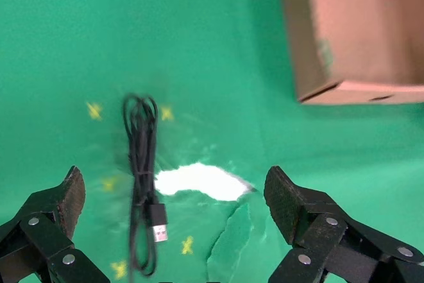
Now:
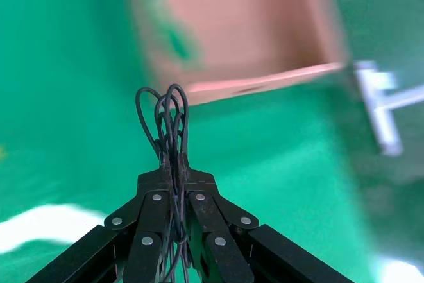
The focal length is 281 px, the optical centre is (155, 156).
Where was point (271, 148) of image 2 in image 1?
[393, 155]
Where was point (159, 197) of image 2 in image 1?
on the gripper
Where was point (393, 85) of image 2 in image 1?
out of view
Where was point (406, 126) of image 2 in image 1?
out of view
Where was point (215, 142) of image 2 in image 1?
[344, 138]
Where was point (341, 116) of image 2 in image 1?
out of view
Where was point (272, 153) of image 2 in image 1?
[395, 160]
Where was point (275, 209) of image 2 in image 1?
[393, 212]
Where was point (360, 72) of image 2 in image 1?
out of view
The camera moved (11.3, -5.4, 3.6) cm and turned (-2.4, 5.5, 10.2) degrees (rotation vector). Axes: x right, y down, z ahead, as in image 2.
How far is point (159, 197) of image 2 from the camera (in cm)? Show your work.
Same point in image 1: it moves with the camera, so can't triangulate
Depth by eye ≈ 11.4 cm
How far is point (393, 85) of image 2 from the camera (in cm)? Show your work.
Same point in image 1: out of view, so can't triangulate
Depth by eye ≈ 39.3 cm
